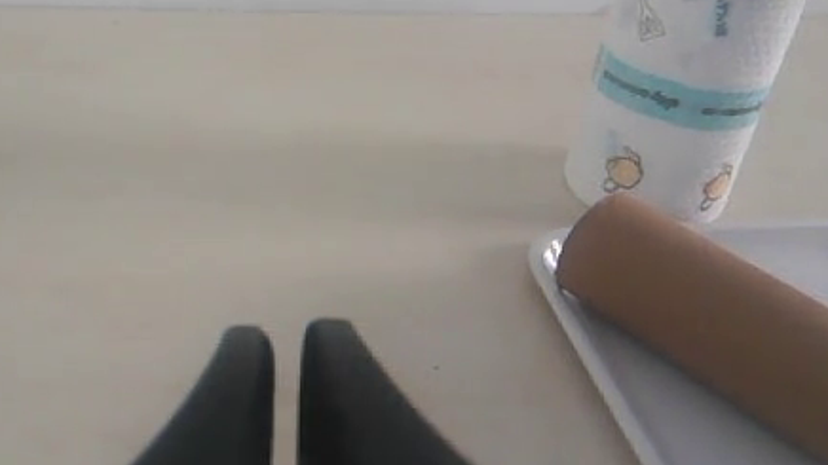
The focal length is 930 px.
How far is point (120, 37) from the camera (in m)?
0.621
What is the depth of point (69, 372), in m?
0.354
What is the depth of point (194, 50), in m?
0.611
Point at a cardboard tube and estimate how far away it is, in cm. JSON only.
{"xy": [815, 376], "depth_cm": 32.9}
